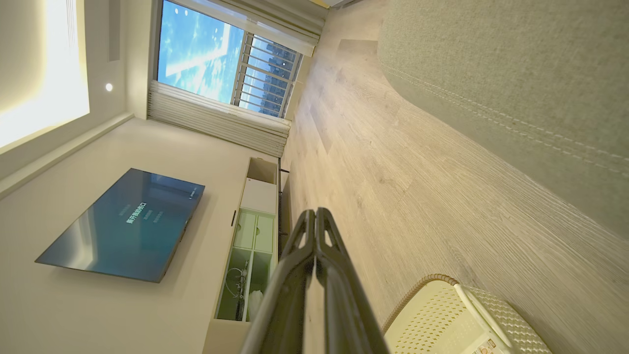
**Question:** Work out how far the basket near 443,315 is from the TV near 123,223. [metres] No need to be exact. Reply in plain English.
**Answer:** Taking depth into account, the basket near 443,315 and the TV near 123,223 are 2.1 m apart.

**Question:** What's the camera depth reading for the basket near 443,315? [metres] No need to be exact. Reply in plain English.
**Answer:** The image puts the basket near 443,315 at a depth of 0.5 m.

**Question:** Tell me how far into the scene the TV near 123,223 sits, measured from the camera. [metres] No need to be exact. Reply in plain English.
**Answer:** In camera coordinates, the TV near 123,223 has a depth of 1.8 m.

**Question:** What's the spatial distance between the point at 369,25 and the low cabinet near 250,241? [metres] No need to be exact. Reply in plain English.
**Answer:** The low cabinet near 250,241 lies at a distance from the point at 369,25 of about 1.6 m.

